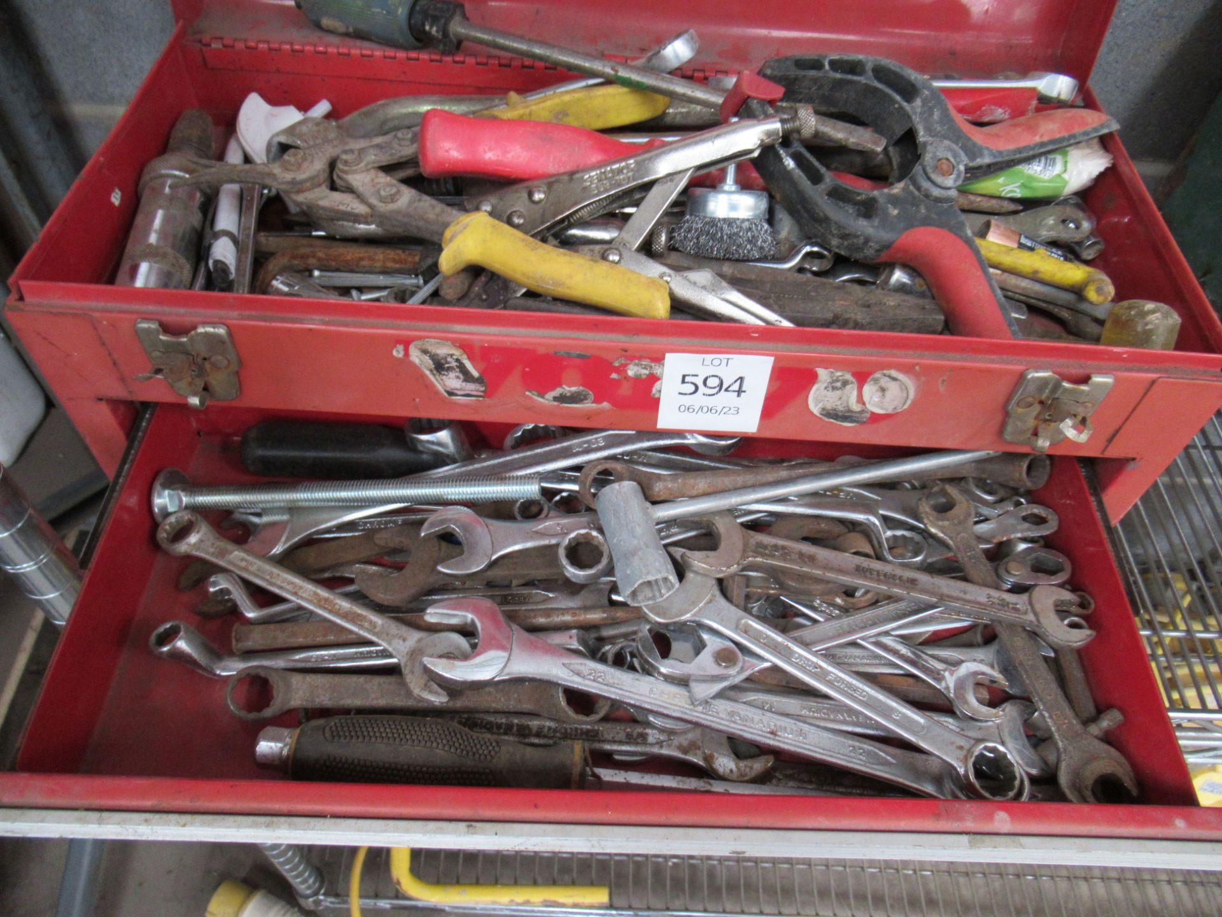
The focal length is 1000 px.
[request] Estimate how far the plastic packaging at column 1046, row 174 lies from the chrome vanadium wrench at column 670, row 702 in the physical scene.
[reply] 31.7 centimeters
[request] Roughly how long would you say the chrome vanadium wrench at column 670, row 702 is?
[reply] 23.0 centimeters
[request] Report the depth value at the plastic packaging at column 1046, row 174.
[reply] 49.0 centimeters
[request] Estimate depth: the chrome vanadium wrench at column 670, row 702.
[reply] 40.6 centimeters
